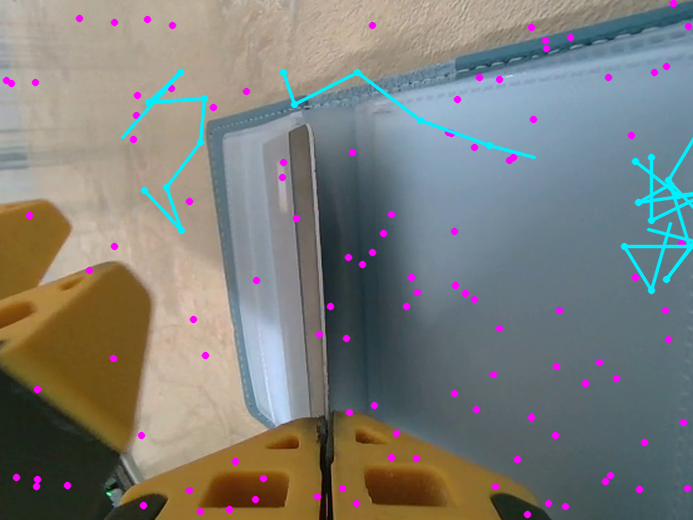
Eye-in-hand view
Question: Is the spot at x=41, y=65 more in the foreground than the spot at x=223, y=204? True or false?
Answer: false

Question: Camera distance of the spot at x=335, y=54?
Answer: 11.2 centimetres

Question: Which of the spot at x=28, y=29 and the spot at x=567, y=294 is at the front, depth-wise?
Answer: the spot at x=567, y=294

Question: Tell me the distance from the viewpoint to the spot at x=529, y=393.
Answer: 9.0 centimetres

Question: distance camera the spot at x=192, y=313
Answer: 21.8 centimetres

